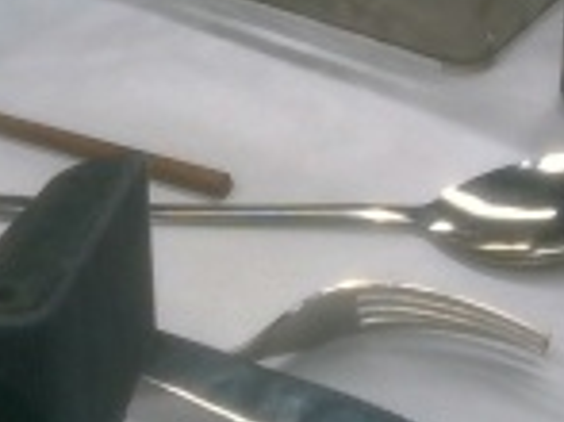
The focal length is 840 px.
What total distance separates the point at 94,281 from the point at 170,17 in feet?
0.91

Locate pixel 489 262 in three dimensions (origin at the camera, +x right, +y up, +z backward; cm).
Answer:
(5.3, -1.3, -21.4)

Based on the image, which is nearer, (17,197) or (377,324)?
(377,324)

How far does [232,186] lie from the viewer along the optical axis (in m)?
0.25

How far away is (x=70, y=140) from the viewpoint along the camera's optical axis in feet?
0.91

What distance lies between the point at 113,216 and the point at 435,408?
122 mm

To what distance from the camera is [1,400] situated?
0.221 ft

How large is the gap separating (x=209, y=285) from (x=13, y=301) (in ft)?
0.51

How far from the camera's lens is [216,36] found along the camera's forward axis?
322mm

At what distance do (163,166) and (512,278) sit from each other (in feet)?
0.36

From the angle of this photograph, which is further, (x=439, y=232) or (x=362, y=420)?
(x=439, y=232)

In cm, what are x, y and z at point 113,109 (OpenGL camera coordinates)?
(-5.9, 3.6, -29.4)

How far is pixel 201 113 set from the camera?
28.4cm

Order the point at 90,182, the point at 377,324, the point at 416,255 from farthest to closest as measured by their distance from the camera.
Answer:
the point at 416,255
the point at 377,324
the point at 90,182

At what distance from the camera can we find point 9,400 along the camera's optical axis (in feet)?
0.22

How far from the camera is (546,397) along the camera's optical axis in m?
0.18

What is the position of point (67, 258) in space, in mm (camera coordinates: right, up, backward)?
(-19, -4, -74)

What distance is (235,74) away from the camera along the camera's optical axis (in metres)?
0.30

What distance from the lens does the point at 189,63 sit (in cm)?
30.9

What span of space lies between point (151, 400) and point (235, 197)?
0.07 m

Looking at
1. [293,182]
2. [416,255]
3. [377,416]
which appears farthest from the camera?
[293,182]
